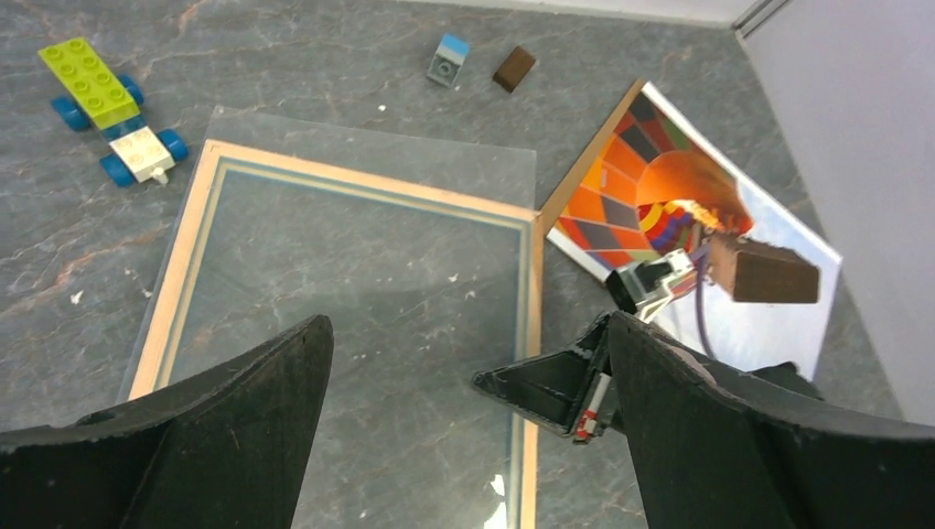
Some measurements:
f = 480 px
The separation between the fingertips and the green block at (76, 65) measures 0.407 m.
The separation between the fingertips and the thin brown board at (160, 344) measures 0.340 m.
